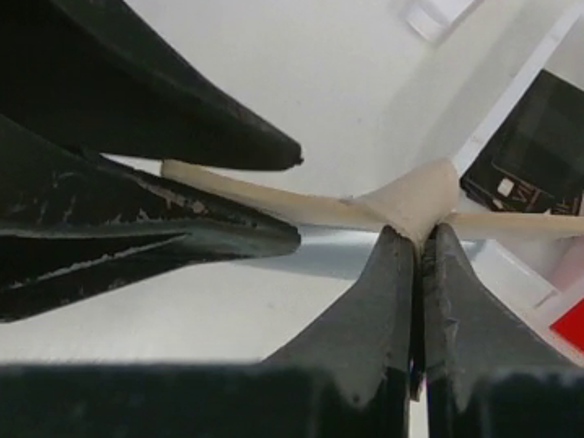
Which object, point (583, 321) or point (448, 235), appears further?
point (583, 321)

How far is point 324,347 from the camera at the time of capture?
0.085 metres

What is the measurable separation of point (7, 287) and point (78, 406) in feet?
0.476

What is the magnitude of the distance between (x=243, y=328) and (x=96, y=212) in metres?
0.341

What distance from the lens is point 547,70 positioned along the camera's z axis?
1.616 feet

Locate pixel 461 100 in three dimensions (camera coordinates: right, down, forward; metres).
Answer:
(0.123, -0.086, 0.497)

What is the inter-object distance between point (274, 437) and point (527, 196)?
1.549ft

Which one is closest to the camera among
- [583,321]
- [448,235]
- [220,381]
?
[220,381]

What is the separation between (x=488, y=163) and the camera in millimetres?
478

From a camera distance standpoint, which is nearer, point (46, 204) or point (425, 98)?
point (46, 204)

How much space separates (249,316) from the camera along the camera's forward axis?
1.566 ft

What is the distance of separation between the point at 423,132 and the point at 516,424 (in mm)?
474

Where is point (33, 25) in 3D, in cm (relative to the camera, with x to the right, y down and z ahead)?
(-4.9, -3.7, 14.3)

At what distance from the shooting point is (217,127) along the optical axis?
18.3 centimetres

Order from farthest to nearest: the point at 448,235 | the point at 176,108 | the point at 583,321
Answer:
1. the point at 583,321
2. the point at 176,108
3. the point at 448,235

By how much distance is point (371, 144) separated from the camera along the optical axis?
49.2 cm

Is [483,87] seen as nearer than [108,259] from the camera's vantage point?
No

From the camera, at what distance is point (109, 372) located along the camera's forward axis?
0.123 ft

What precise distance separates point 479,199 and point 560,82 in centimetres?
11.0

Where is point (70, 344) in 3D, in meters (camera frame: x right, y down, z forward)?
(-0.132, 0.076, 0.474)

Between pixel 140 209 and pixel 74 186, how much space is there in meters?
0.016

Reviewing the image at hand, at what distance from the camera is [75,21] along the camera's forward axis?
14.2 centimetres

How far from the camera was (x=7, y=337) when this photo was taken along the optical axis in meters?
0.474
